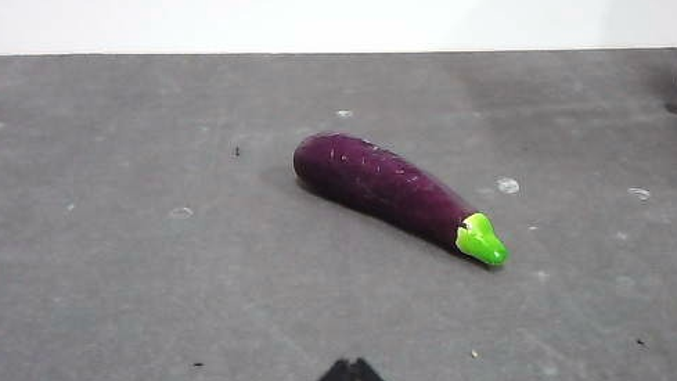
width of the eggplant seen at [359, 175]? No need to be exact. ~4cm
